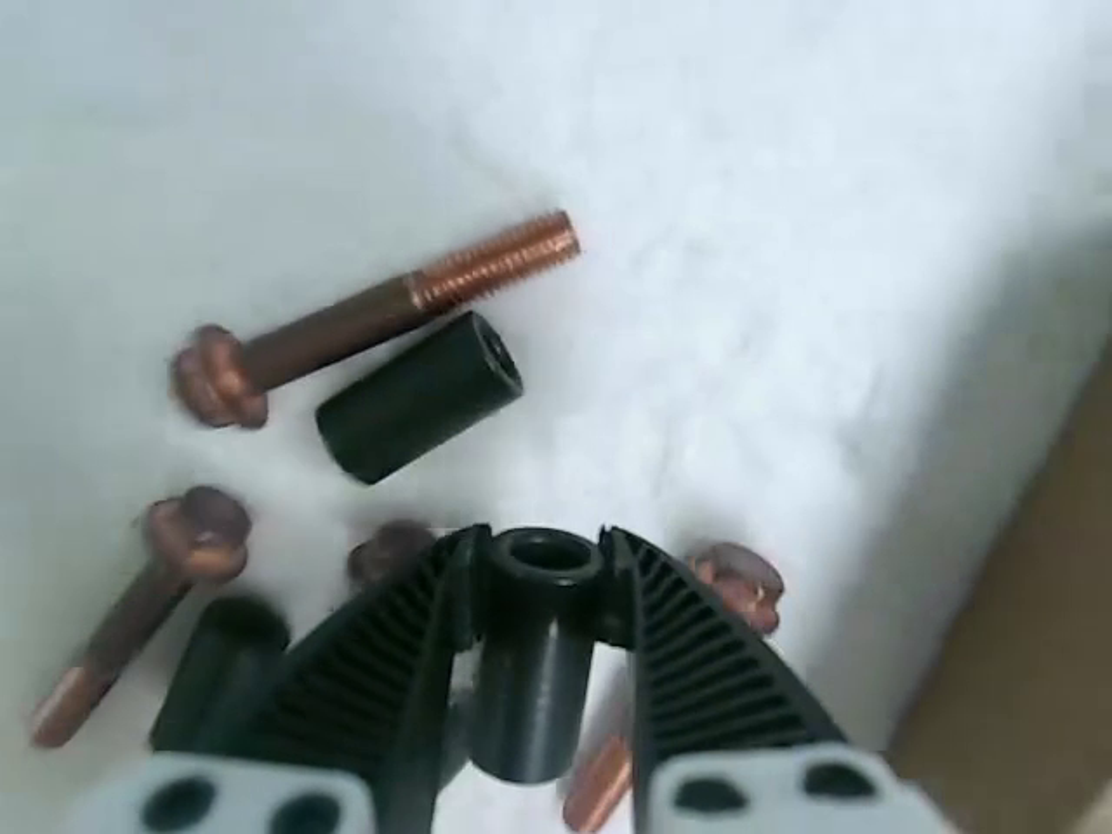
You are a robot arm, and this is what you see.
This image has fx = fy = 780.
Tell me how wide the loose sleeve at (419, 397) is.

17mm

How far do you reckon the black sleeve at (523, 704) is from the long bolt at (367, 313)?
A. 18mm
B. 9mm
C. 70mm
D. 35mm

C

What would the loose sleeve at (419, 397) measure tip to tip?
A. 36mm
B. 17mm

A

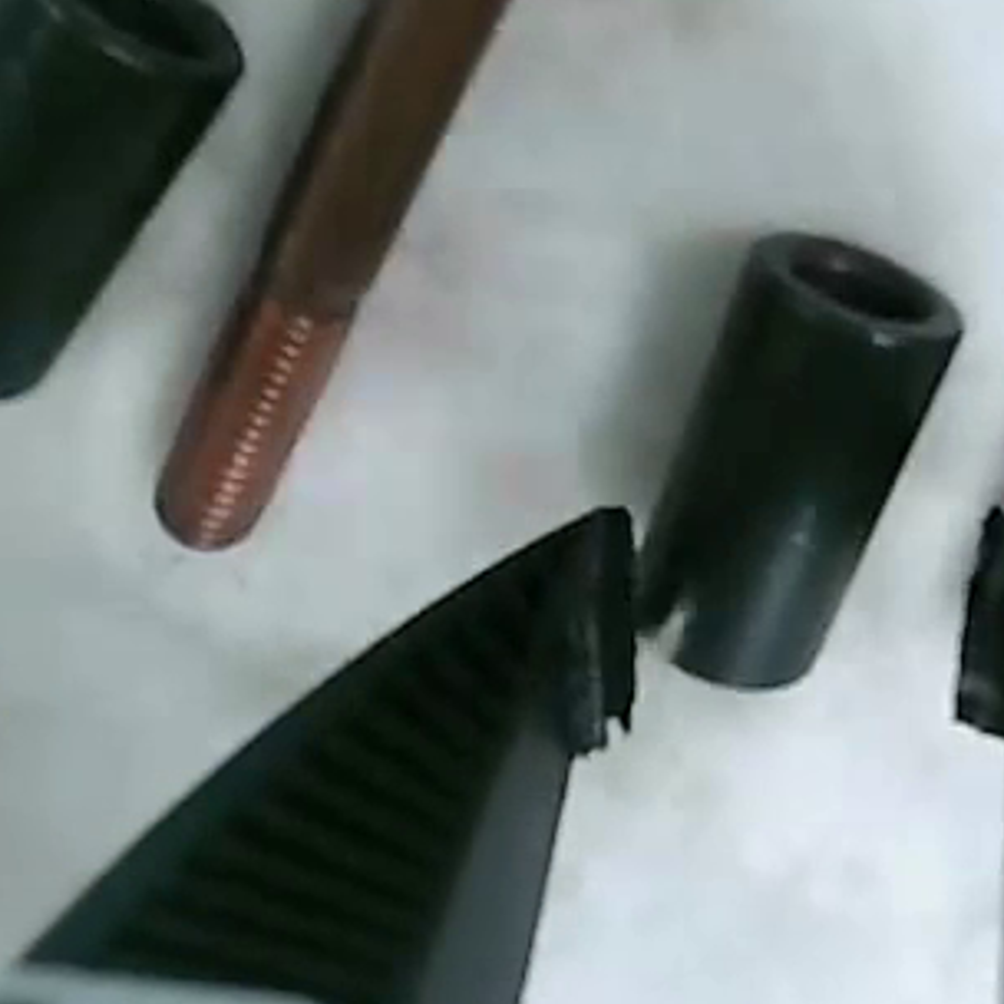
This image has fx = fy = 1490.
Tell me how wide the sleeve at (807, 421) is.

18mm

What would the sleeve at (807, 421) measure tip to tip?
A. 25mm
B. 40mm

B

